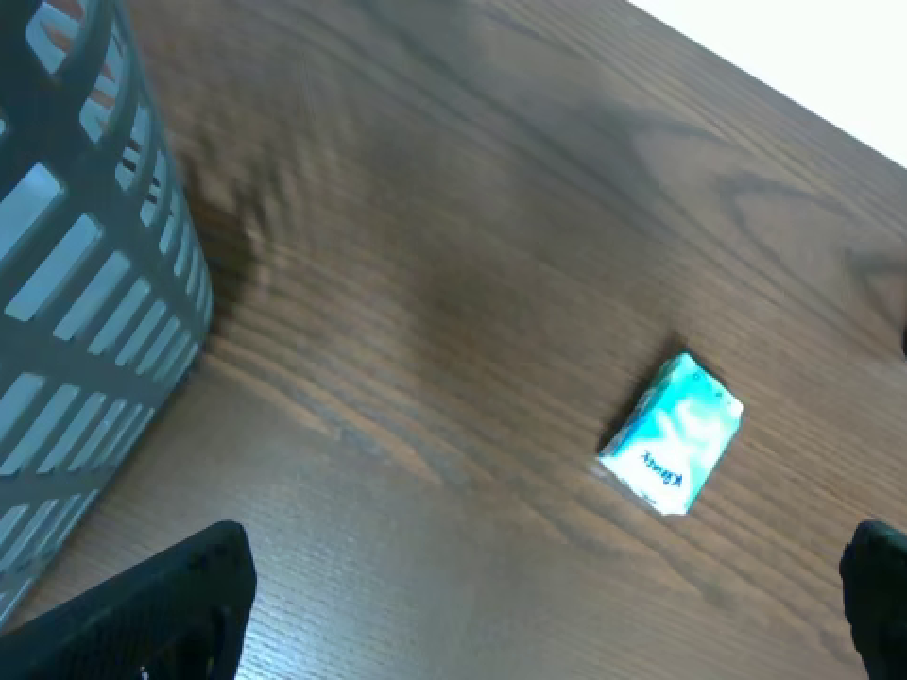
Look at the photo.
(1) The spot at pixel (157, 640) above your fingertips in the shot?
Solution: No.
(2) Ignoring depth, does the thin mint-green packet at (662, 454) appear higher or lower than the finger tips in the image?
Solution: In the image, the thin mint-green packet at (662, 454) appears higher than the finger tips.
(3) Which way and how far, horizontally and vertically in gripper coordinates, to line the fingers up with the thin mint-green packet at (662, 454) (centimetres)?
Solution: Move the gripper 6.4 cm to the right and 12.6 cm down.
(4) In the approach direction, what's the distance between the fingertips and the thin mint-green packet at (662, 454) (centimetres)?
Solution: About 19.7 cm along the axis.
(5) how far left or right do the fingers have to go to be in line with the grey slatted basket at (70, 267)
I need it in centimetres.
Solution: My estimate is 14.2 cm to the left.
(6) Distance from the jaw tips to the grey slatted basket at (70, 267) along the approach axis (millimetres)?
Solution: Roughly 103 mm ahead of the tips.
